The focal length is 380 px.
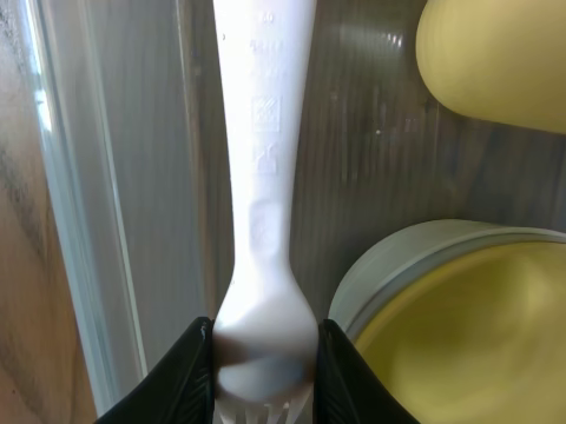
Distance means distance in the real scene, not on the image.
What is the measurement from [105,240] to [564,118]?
6.45 inches

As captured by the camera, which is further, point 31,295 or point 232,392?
point 31,295

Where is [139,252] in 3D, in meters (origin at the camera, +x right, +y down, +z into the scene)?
(-0.063, 0.018, 0.166)

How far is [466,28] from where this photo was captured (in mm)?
110

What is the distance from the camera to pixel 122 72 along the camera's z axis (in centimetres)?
14.4

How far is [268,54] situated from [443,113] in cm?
12.2

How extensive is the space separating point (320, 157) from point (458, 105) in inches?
2.20

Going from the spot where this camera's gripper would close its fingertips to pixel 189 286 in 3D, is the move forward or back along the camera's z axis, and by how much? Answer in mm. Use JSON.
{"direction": "forward", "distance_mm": 79}

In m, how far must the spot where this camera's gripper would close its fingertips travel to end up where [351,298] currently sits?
0.07

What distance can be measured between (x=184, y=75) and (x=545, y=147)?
0.523 ft

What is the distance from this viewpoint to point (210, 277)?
174 millimetres

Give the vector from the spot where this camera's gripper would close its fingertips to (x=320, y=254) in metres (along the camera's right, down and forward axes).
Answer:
(0.023, -0.015, 0.082)

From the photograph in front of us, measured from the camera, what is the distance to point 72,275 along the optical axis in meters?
0.17

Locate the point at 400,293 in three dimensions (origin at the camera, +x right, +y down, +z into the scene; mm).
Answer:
(39, 27, 130)

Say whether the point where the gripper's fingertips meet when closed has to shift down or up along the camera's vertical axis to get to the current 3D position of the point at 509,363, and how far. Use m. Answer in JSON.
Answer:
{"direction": "down", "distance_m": 0.033}

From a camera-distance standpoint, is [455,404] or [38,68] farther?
[455,404]

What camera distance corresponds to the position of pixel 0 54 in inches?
5.37

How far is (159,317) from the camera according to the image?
0.578 ft

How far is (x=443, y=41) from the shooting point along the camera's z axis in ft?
0.42

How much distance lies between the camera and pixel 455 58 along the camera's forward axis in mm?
123

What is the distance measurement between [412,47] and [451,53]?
3.3 cm

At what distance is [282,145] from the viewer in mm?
73

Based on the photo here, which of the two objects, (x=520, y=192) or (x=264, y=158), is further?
(x=520, y=192)

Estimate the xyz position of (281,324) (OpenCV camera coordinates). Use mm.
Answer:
(0, 24, 83)

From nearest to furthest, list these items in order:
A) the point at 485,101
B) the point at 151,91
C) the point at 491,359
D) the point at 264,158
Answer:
the point at 264,158 → the point at 485,101 → the point at 151,91 → the point at 491,359

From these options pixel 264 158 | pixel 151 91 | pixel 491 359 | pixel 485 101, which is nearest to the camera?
pixel 264 158

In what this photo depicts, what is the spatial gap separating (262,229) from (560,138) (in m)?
0.16
